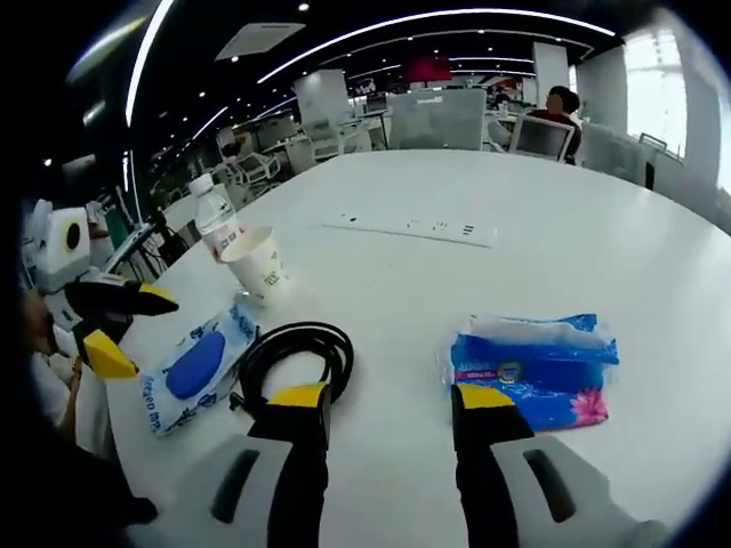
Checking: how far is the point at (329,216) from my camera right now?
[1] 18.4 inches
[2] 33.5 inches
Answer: [1]
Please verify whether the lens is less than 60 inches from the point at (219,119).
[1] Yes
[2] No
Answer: [2]
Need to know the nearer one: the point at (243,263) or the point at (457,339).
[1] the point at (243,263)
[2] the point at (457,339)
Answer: [2]
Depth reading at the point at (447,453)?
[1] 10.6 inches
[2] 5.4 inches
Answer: [2]
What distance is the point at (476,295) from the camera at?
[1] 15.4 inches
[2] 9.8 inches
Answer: [2]
